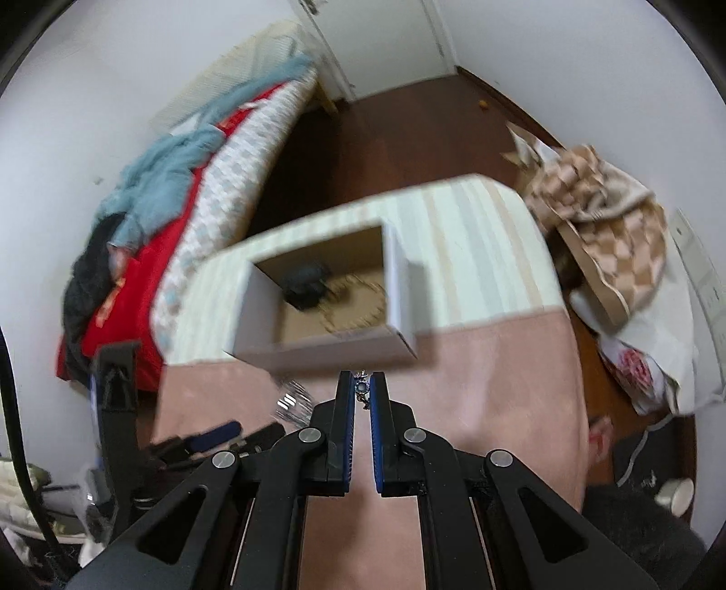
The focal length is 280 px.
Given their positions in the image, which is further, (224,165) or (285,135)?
(285,135)

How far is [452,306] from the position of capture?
0.870 feet

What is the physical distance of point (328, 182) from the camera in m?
1.244

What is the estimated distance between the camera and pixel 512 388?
0.208 metres

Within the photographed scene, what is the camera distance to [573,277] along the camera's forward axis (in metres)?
0.554

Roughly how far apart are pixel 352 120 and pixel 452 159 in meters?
0.925

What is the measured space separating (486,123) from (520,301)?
4.345 feet

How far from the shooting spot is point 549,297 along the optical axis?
22.7 centimetres

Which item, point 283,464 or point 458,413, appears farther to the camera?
point 458,413

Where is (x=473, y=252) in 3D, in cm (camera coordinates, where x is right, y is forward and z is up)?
(12.1, 28.1, 6.0)

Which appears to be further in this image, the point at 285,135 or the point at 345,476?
the point at 285,135

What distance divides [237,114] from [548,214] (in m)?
1.447

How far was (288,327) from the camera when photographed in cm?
33.0

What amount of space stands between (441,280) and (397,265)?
0.071 metres

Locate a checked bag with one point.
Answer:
(603,227)

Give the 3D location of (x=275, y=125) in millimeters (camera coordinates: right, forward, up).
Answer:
(-328, 874, 704)

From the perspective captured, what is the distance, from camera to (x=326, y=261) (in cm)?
31.0

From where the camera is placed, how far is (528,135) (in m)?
0.610
